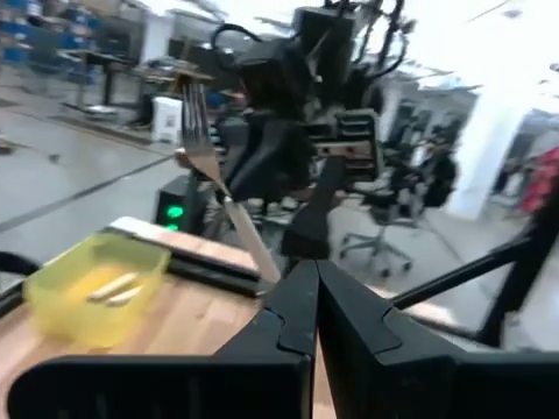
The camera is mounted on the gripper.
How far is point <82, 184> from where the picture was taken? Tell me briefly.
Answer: About 3.34 m from the camera.
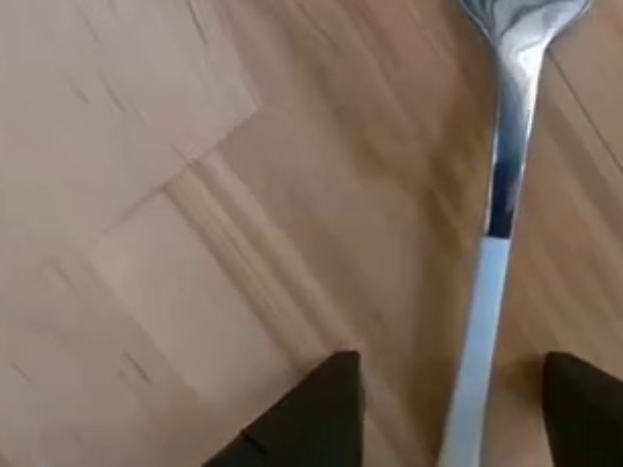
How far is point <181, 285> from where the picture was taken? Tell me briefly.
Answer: About 0.10 m from the camera.
